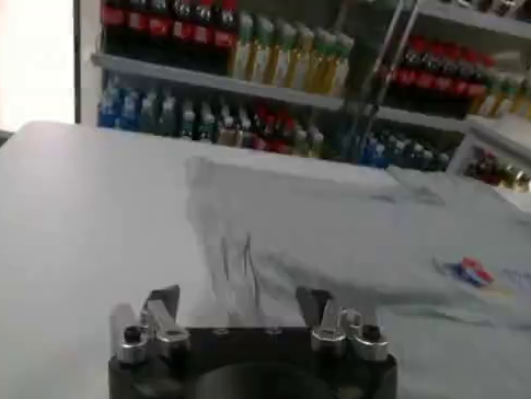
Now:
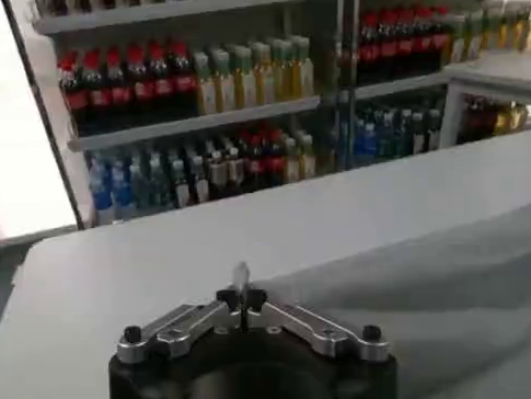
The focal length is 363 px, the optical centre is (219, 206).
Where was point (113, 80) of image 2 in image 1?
[155, 9]
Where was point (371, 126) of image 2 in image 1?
[382, 148]
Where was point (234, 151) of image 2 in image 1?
[246, 124]
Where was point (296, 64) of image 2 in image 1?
[333, 61]
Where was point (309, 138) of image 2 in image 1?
[320, 137]
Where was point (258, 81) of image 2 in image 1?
[293, 64]
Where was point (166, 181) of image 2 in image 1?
[173, 127]
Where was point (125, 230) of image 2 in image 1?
[118, 139]
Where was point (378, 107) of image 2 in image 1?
[394, 133]
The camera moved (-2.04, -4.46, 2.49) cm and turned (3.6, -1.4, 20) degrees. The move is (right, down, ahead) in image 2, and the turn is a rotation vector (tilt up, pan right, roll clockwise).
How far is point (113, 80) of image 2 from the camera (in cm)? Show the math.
Same point in image 1: (155, 9)
Lens distortion: small
With the camera's turn undone = (155, 9) rotated by (-3.6, 1.4, -20) degrees = (108, 69)
Shift in y = 69 - 80 = -11 px
Pixels from centre = 69 - 206 = -137 px
Depth = (focal length * move down - pixels from centre * move ahead) / shift = (363 * (-4.46) - (-137) * 2.49) / (-11) = (-1618.98 - (-341.13)) / (-11) = -1277.85 / (-11) = 116.2 cm
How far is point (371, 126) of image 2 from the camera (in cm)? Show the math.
Same point in image 1: (382, 148)
Lens distortion: small
With the camera's turn undone = (382, 148) rotated by (-3.6, 1.4, -20) degrees = (365, 117)
Shift in y = 117 - 126 = -9 px, too small to triangulate
Depth by eye ~ 140.1 cm
